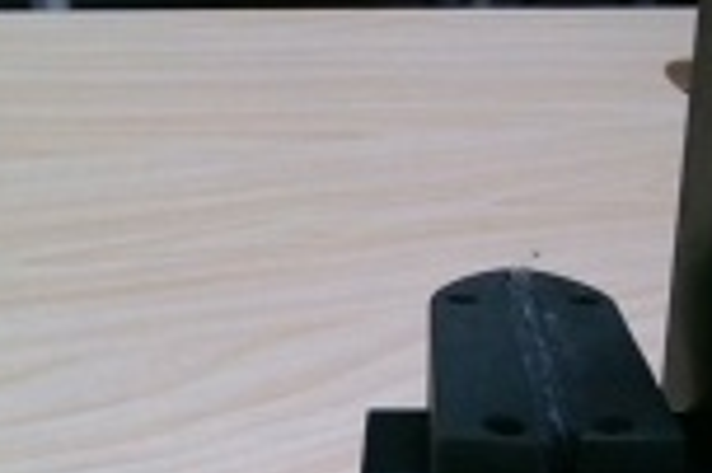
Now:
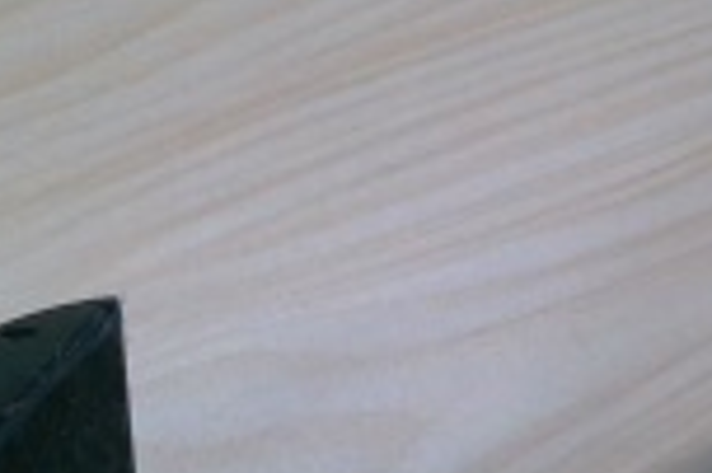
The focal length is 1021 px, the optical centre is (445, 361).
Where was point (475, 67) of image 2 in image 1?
hidden
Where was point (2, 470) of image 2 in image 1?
on the gripper
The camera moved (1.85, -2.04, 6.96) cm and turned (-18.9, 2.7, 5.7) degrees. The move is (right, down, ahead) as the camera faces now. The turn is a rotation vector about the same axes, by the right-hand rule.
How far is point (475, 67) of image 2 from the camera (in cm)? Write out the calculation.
In image 1: hidden, so can't triangulate
Depth ~ 24.7 cm
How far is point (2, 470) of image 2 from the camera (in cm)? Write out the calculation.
In image 1: it moves with the camera, so can't triangulate
Depth ~ 7.9 cm
